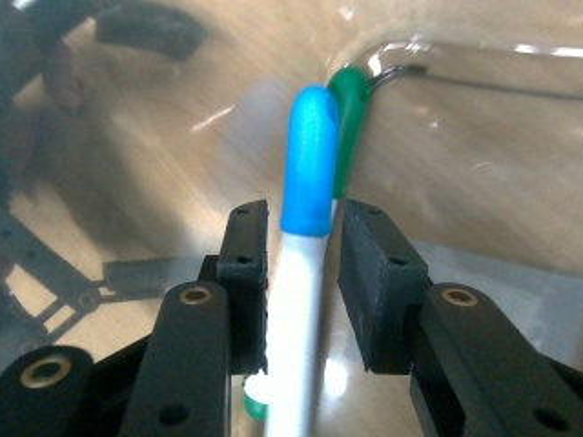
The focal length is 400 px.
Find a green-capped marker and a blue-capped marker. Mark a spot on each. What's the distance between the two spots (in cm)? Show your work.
Green-capped marker: pixel (347, 86), depth ≈ 13.7 cm
Blue-capped marker: pixel (312, 130), depth ≈ 12.3 cm
Gap across the image ≈ 2.3 cm
Depth gap = 13.7 − 12.3 = 1.4 cm
Distance = √(gap across the image² + depth gap²) = √(2.3² + 1.4²) = 2.7 cm
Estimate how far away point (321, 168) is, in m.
0.129
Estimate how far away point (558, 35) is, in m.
0.135
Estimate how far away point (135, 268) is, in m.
0.190
